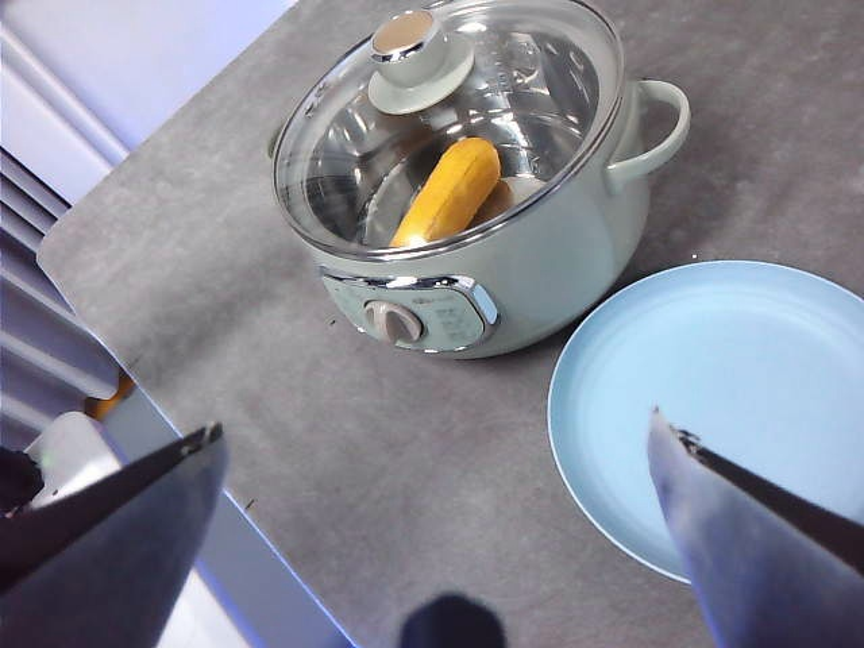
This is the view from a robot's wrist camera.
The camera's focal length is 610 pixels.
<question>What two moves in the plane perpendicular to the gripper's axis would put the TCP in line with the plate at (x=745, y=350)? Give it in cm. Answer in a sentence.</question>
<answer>The sideways and vertical offset from the gripper's axis to the plate at (x=745, y=350) is 18.6 cm to the right and 7.9 cm down.</answer>
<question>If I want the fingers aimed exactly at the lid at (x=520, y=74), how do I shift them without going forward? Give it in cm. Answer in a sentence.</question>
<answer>For a straight-on approach to the lid, shift the end effector 5.7 cm to the right and 7.9 cm up.</answer>
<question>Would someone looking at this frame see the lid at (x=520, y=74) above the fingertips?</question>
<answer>Yes.</answer>
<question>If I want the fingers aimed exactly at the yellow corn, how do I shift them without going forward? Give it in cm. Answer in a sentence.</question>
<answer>For a straight-on approach to the yellow corn, shift the end effector 1.6 cm to the right and 1.1 cm up.</answer>
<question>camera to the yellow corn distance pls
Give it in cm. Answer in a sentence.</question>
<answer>In camera coordinates, the yellow corn has a depth of 43.0 cm.</answer>
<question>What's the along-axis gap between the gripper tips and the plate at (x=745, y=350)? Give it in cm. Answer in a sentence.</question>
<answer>Depth-wise, along the approach, the plate lies in front of the fingers by 22.6 cm.</answer>
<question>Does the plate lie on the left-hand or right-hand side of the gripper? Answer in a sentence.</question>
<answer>The lateral correction needed for the plate is to the right.</answer>
